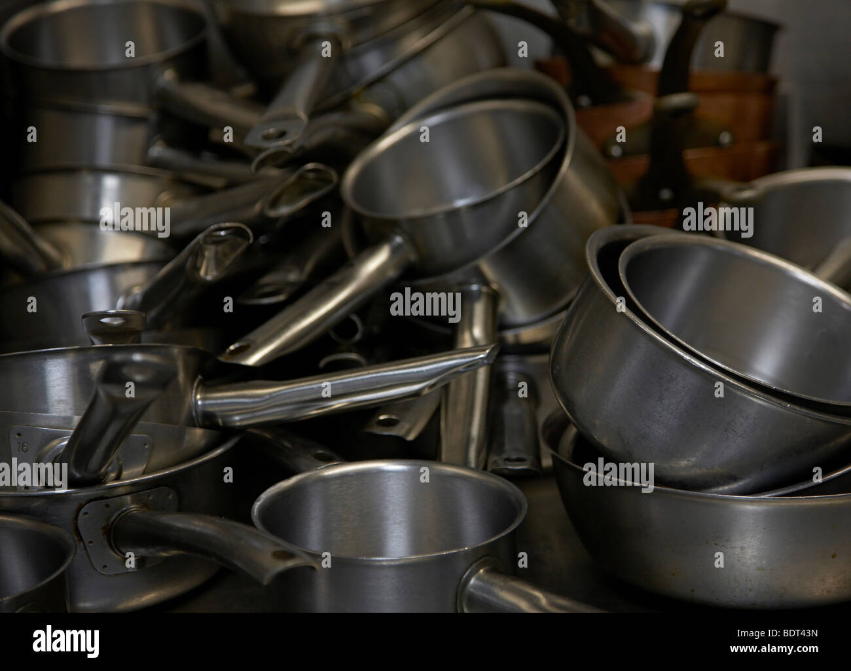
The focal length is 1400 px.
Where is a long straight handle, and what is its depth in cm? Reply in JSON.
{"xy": [334, 388], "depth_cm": 81.5}
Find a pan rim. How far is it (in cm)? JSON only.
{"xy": [394, 467], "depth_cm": 82.1}
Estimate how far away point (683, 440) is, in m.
0.75
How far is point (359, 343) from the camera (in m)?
1.04
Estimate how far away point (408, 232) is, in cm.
98.1
